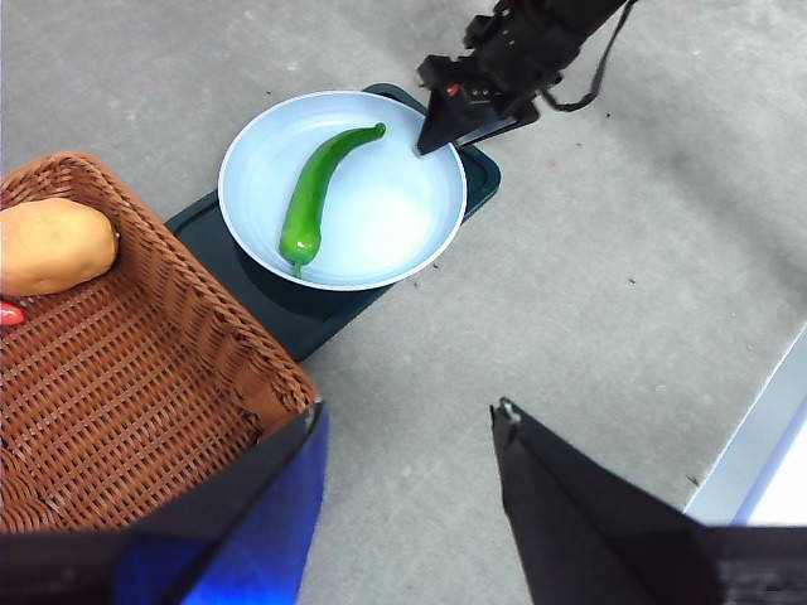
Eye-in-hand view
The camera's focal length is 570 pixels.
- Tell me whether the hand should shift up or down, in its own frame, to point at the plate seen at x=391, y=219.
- Down.
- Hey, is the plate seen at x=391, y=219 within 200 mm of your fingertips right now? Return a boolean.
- False
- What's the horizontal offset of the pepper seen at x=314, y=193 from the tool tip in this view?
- Left 0.078 m.
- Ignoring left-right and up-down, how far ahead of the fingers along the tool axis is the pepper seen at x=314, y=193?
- About 0.343 m.
